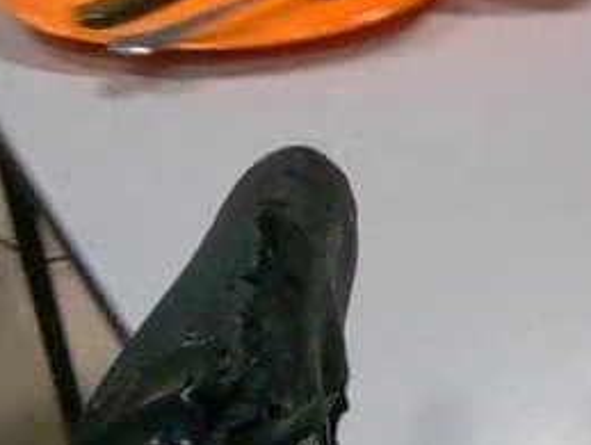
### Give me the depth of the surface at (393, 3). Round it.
48 cm

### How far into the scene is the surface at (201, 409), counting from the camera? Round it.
6 cm

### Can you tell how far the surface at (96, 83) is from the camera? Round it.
45 cm

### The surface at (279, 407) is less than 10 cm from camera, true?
Yes

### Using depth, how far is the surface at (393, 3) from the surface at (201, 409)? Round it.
44 cm

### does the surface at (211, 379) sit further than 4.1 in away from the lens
No

